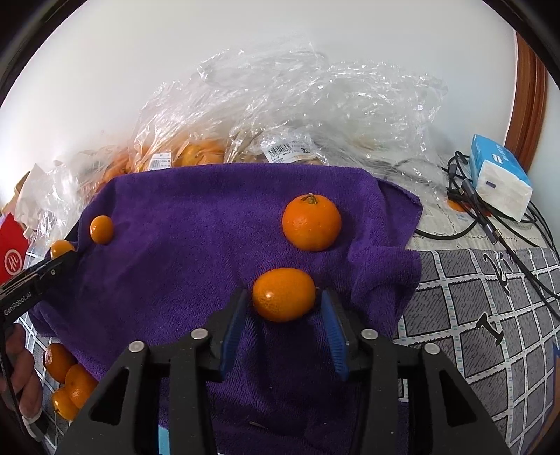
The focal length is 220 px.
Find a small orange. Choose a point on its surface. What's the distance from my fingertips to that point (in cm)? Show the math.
Where the fingertips would meet: pixel (286, 297), depth ≈ 12.9 cm
Small orange: pixel (312, 222), depth ≈ 14.1 cm
Ahead = object depth − fingertip depth = 14.1 − 12.9 = 1.2 cm
Right of the fingertips ≈ 1.7 cm
Down from the fingertips ≈ -4.7 cm
Straight-line distance = √(ahead² + right² + down²) = √(1.2² + 1.7² + (-4.7)²) = 5.1 cm
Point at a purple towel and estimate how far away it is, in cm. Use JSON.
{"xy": [199, 232], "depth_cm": 18.4}
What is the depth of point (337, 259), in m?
0.149
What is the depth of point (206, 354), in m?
0.068
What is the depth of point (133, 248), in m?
0.177
